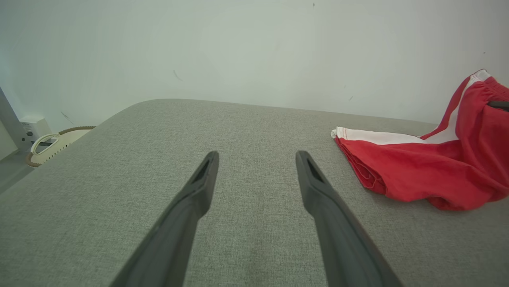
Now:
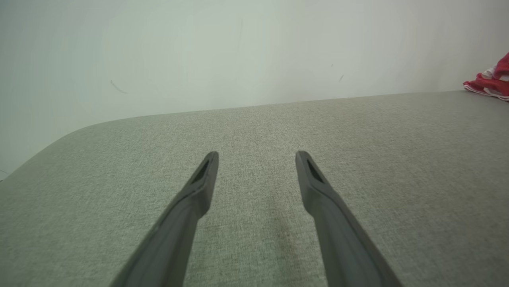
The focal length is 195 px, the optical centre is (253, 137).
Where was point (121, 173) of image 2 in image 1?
[191, 128]
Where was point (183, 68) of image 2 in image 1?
[227, 68]
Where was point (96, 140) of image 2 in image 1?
[168, 108]
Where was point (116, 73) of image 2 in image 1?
[178, 64]
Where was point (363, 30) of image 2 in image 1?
[374, 62]
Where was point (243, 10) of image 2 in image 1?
[281, 33]
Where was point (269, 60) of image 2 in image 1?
[294, 73]
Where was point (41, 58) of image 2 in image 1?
[126, 43]
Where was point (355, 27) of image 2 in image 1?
[368, 58]
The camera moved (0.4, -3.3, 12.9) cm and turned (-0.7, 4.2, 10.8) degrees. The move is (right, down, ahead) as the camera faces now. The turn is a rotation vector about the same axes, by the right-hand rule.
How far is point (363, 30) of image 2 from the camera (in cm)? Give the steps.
Match in image 1: (374, 62)
Lens distortion: small
Without the rotation = (374, 62) rotated by (0.7, -4.2, -10.8) degrees = (340, 43)
Parallax in x = 340 - 363 = -23 px
Pixels from centre = 340 - 253 = 87 px
Depth = (focal length * move right - pixels from centre * move ahead) / parallax = (195 * 0.4 - 87 * 12.9) / (-23) = (78 - 1122.3) / (-23) = -1044.3 / (-23) = 45.4 cm
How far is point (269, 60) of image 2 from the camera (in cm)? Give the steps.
Match in image 1: (294, 73)
Lens distortion: small
Without the rotation = (294, 73) rotated by (0.7, -4.2, -10.8) degrees = (267, 66)
Parallax in y = 66 - 60 = 6 px, too small to triangulate
Depth by eye ~ 46.3 cm
